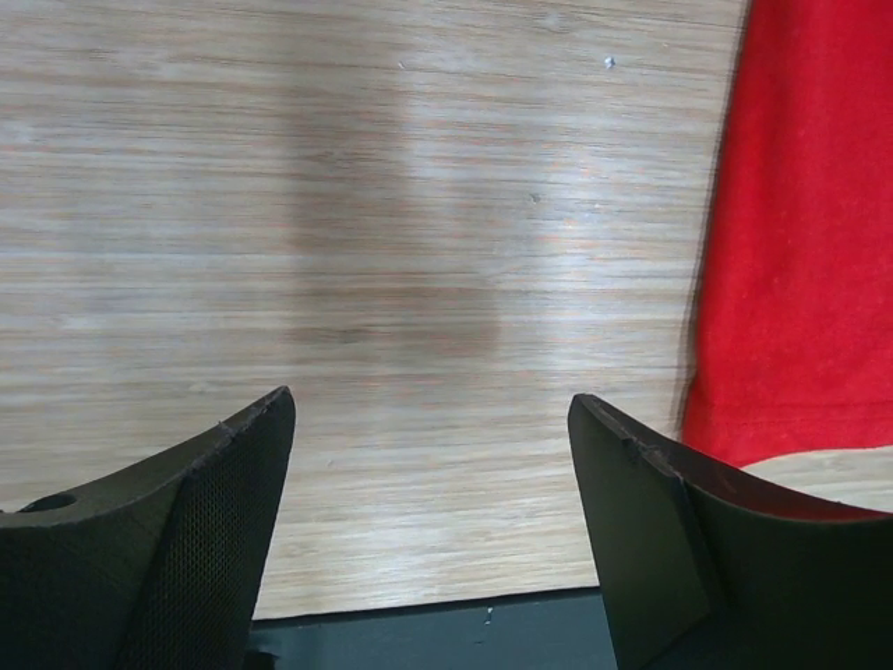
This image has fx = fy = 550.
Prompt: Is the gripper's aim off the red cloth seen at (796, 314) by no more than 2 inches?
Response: No.

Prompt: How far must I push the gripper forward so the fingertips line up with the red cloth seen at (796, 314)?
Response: Around 47 millimeters.

